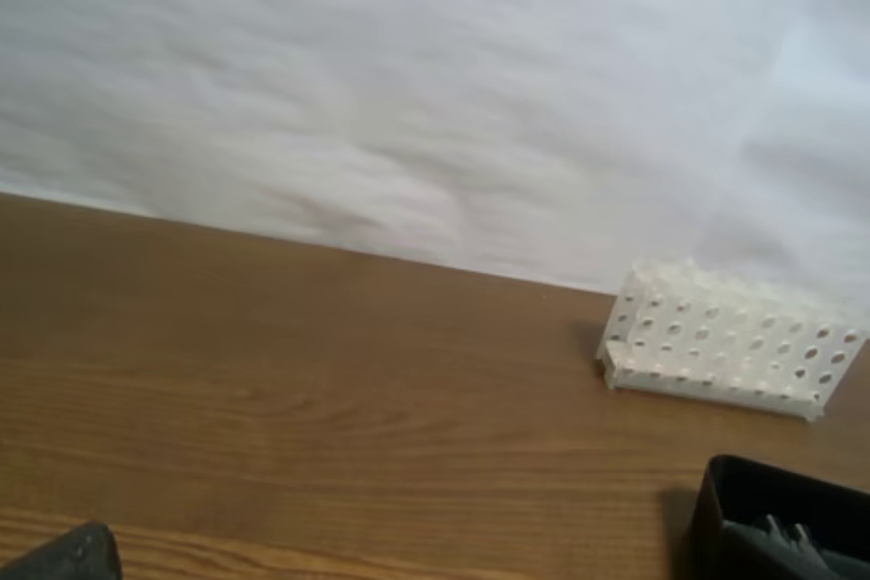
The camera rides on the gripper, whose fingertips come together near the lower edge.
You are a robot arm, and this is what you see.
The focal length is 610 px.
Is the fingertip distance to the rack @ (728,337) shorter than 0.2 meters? No
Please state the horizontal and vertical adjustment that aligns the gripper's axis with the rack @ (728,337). Right by 0.221 meters, down by 0.132 meters
